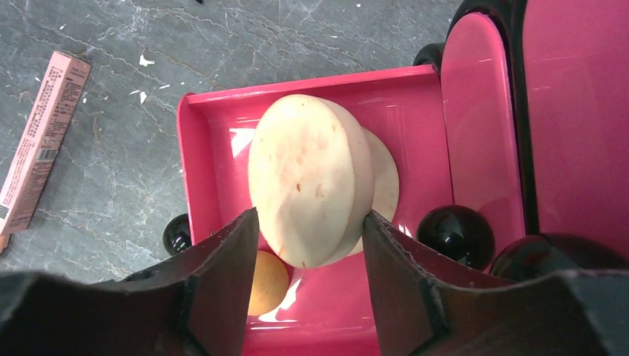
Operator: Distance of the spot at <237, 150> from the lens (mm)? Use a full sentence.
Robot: The camera sees the spot at <237, 150> at a depth of 219 mm.
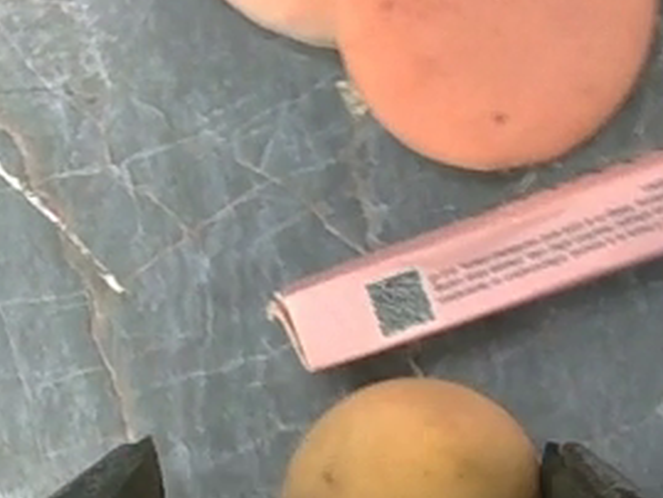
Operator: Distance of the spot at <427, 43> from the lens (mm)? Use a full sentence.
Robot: The camera sees the spot at <427, 43> at a depth of 160 mm.
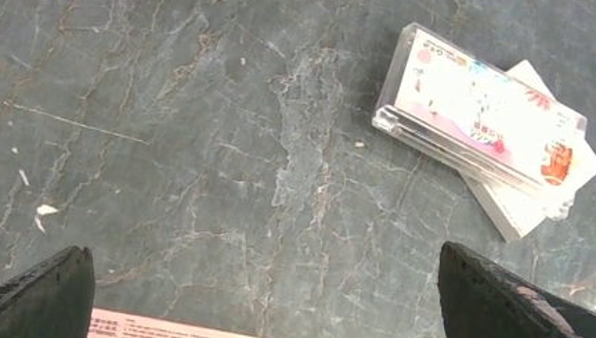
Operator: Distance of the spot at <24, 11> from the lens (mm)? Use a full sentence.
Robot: The camera sees the spot at <24, 11> at a depth of 279 mm.
